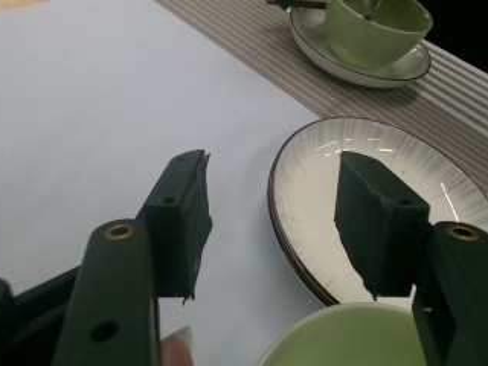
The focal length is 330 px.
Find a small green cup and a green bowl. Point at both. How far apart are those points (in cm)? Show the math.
Small green cup: at (369, 41), depth ~ 34.6 cm
Green bowl: at (356, 333), depth ~ 13.7 cm
Difference in the image plane ~ 22.6 cm
Depth difference = 34.6 - 13.7 = 20.9 cm
Distance = sqrt(difference in the image plane**2 + depth difference**2) = sqrt(22.6**2 + 20.9**2) = 30.8 cm
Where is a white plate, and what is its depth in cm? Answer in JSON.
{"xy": [302, 189], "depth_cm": 25.1}
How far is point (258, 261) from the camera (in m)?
0.226
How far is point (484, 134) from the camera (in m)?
0.383
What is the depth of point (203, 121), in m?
0.296
